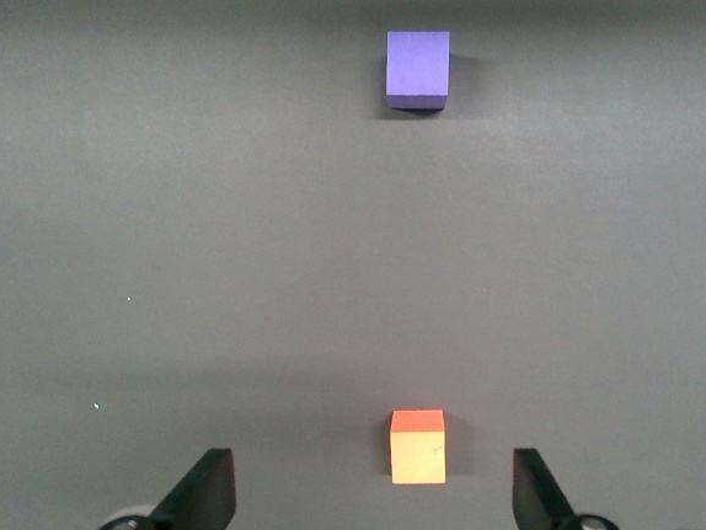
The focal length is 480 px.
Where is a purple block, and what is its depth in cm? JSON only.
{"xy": [418, 54], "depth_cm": 46.0}
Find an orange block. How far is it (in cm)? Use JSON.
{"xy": [418, 429], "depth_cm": 52.9}
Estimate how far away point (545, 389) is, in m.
0.57
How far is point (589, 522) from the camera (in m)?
0.10
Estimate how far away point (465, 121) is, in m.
0.52
